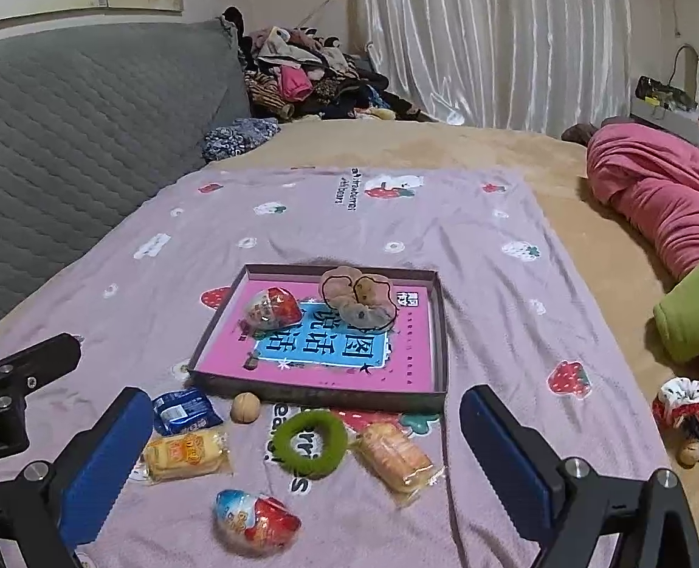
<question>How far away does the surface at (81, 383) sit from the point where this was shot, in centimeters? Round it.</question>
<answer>40 cm.</answer>
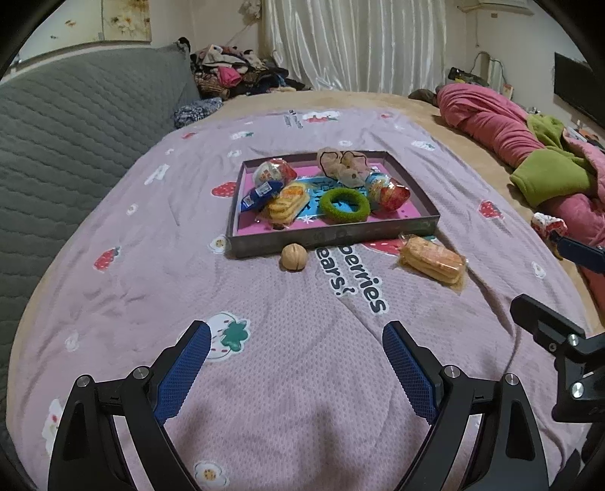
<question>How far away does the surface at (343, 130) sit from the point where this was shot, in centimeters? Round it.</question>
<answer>59 cm.</answer>
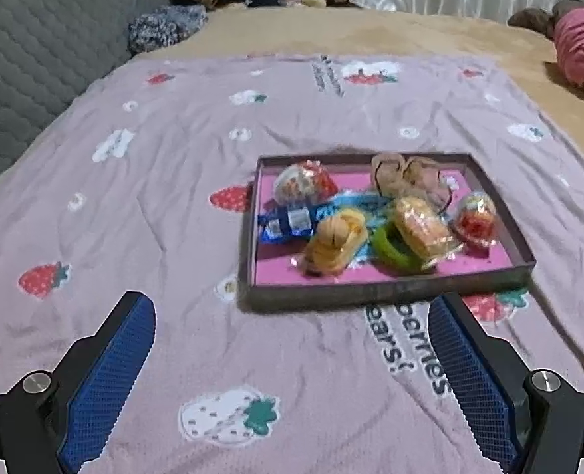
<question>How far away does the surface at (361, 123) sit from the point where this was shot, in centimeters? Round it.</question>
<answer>66 cm.</answer>
